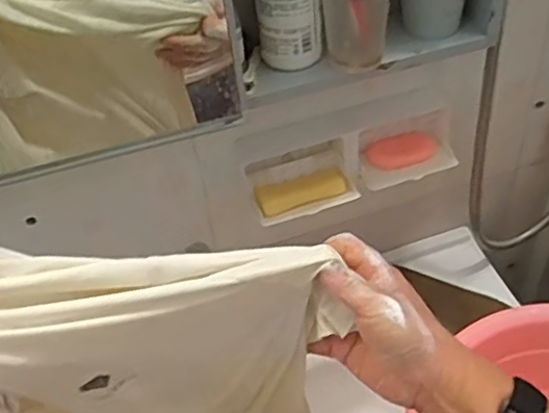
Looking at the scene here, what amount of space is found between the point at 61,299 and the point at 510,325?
53.5 cm

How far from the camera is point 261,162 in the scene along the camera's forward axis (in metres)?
0.767

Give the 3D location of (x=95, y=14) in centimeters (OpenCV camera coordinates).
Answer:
(-18.0, -19.4, 66.2)

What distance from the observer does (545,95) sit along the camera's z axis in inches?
32.33

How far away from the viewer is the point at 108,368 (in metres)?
0.434

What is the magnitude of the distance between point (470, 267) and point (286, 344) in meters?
0.528

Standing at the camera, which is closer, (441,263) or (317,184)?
(317,184)

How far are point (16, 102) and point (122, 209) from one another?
16.0cm

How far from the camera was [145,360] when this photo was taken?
0.447 metres

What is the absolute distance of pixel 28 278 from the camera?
15.48 inches

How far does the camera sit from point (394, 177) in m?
0.742

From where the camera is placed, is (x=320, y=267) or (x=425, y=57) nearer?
(x=320, y=267)

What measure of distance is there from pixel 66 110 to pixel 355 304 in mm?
435

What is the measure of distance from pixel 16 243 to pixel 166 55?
0.844 ft

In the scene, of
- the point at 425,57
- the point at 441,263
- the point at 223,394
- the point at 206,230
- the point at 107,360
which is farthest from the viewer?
the point at 441,263

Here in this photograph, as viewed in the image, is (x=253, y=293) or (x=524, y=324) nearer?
(x=253, y=293)

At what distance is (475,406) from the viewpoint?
41.6 centimetres

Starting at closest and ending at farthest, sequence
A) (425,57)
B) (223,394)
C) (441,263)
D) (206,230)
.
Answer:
(223,394) < (425,57) < (206,230) < (441,263)

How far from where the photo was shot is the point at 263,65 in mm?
625

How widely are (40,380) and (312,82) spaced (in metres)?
0.343

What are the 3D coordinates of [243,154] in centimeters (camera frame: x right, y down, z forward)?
(-3.4, -5.8, 72.9)

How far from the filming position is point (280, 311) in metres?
0.466

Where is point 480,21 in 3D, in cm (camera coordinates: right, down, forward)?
(20.7, -18.5, 63.2)
